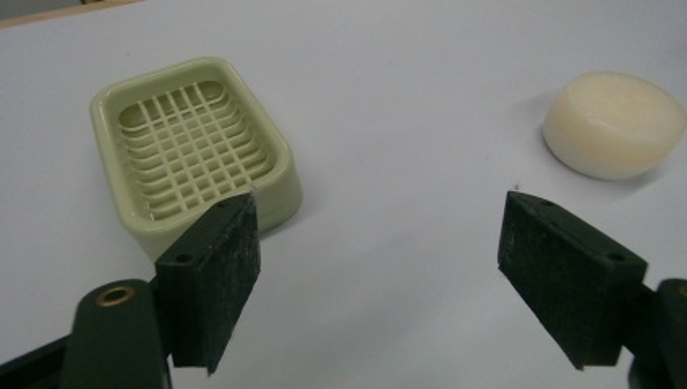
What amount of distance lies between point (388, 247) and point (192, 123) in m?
0.14

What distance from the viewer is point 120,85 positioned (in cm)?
21.0

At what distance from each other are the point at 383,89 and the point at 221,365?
20.2 centimetres

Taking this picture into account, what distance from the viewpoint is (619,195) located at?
20.0 cm

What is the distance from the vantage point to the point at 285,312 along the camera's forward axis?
162mm

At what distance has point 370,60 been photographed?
279 millimetres

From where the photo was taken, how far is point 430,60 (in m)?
0.28

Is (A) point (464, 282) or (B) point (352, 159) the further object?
(B) point (352, 159)

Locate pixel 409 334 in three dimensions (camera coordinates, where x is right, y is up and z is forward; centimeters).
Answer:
(2.9, -6.2, 15.6)

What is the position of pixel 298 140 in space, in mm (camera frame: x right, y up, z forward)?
(-29, 35, 228)

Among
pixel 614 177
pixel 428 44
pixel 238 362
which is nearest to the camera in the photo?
pixel 238 362

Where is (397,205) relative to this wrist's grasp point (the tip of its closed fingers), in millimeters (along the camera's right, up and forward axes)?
(21, 2, 83)

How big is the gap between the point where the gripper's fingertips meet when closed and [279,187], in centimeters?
7.2

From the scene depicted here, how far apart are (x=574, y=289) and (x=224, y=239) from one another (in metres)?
0.07

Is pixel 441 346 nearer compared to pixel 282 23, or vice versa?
pixel 441 346

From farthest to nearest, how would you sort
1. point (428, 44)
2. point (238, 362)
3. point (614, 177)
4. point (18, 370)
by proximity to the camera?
point (428, 44)
point (614, 177)
point (238, 362)
point (18, 370)

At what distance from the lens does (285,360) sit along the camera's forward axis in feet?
0.49

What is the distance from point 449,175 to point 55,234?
0.22 meters

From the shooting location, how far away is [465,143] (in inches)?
8.86

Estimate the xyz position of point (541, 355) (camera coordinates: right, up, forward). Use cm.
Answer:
(8.5, -6.9, 15.0)

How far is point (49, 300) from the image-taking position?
0.542 ft

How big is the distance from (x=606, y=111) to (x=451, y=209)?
0.10 meters

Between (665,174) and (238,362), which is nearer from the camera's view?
(238,362)

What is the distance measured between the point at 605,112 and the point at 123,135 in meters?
0.27

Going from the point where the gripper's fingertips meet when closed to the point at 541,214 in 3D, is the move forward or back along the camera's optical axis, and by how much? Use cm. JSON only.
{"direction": "back", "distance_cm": 2.9}

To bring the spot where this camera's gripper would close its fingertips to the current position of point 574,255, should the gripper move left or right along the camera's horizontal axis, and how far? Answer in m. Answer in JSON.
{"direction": "right", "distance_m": 0.038}

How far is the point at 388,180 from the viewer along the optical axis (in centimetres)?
20.7
